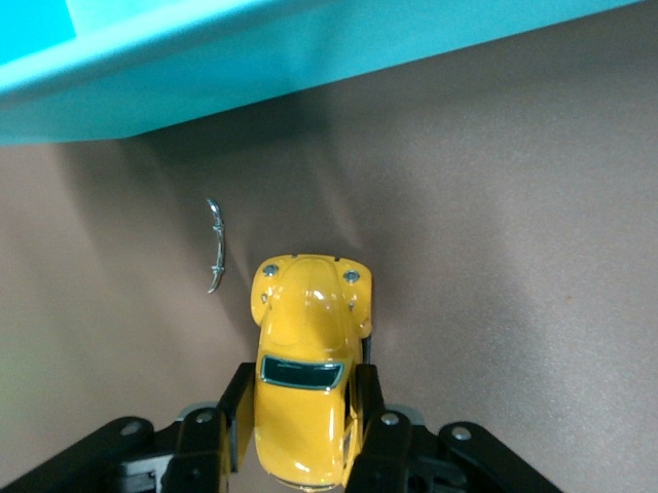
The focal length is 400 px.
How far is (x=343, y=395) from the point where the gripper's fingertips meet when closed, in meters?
0.028

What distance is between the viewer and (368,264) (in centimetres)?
16.6

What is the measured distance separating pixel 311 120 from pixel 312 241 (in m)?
0.049

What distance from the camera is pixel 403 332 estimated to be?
170mm

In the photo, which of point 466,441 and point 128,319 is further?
point 128,319

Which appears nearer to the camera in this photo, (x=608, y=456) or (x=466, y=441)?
(x=466, y=441)

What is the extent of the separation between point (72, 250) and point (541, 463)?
238 mm

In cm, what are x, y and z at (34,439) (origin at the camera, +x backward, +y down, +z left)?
(-23.0, 11.0, 17.3)

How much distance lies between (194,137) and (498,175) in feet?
0.403

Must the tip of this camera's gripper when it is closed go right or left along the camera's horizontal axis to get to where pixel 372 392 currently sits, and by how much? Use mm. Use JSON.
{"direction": "right", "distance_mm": 24}

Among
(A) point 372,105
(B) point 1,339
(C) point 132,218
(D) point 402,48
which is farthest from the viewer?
(B) point 1,339

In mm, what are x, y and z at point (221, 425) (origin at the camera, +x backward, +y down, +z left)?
(-113, 50, 32)

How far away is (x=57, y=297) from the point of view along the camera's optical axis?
0.664 ft

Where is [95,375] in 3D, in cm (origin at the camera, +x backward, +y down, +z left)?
(-21.0, 6.6, 12.6)

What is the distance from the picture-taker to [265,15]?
7.2 centimetres

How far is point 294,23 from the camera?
3.14 inches

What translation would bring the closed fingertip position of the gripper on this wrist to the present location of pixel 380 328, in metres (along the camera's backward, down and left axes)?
(-0.007, -0.029, -0.031)

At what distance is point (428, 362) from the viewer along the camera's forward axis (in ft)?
0.560

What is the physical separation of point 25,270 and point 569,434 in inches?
10.56

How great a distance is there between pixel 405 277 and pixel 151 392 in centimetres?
14.4

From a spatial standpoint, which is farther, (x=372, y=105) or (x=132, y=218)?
(x=132, y=218)

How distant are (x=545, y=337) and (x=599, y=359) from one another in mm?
22

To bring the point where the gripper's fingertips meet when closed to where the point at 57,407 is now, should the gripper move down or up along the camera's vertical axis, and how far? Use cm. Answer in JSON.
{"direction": "down", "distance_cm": 2.5}

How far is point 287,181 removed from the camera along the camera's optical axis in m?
0.164

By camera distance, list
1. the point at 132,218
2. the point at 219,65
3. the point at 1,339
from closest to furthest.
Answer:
the point at 219,65
the point at 132,218
the point at 1,339

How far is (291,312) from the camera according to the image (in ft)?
0.486

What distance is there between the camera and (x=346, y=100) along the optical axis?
0.496 feet
